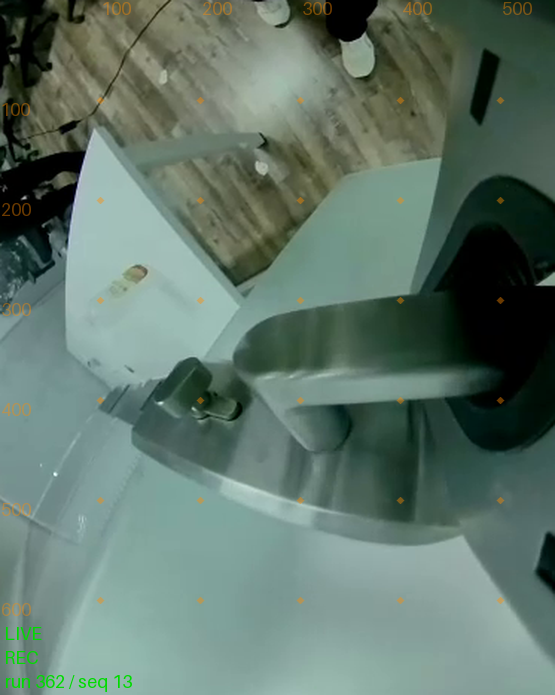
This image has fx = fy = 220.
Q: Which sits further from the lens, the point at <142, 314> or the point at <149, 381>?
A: point at <149, 381>
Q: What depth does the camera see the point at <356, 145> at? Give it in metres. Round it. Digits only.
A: 0.62
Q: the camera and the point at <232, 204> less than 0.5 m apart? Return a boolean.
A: False
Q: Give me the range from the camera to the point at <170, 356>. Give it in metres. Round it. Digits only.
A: 0.78
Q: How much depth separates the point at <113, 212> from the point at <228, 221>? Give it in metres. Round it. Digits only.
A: 0.67
